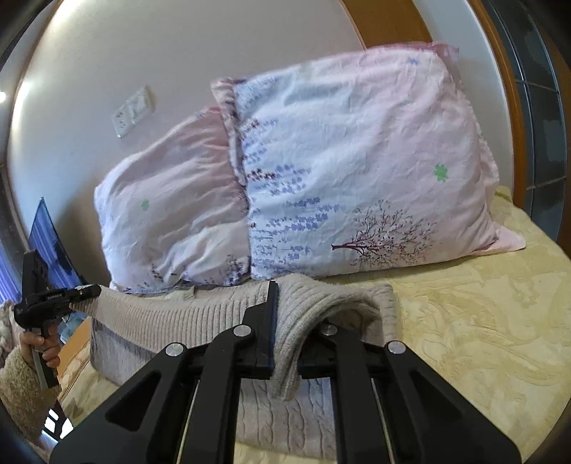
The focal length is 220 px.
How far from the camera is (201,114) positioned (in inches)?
13.94

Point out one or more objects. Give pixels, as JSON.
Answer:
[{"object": "wall", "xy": [107, 54]}, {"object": "bed", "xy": [464, 339]}]

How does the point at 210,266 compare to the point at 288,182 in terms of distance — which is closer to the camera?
the point at 288,182

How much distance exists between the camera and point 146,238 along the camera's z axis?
40.3 centimetres

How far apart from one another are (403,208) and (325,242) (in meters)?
0.114

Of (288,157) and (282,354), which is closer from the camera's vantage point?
(282,354)

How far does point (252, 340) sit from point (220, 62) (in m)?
0.521

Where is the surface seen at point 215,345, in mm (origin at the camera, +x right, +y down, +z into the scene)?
(-25, 40, 67)

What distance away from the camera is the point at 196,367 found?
0.061m

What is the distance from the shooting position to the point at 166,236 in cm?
40.5

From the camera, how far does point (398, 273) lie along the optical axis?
289mm

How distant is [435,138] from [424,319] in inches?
9.12

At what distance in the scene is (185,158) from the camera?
37.1 centimetres

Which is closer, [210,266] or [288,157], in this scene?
[288,157]

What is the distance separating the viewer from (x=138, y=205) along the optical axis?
38.5 centimetres

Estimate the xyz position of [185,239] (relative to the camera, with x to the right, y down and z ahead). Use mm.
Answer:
(-199, 16, 408)

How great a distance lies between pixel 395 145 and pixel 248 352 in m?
0.279

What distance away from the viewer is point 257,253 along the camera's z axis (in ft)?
1.170
